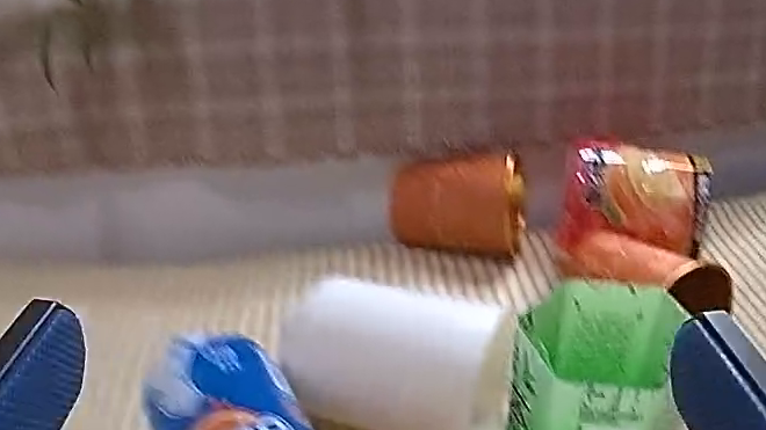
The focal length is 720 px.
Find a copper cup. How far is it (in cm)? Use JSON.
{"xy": [455, 201], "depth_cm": 46.2}
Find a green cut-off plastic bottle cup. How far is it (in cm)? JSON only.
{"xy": [590, 427], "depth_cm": 19.7}
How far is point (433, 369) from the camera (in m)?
0.28
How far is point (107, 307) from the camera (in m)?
0.42
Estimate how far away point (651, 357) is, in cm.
22.5
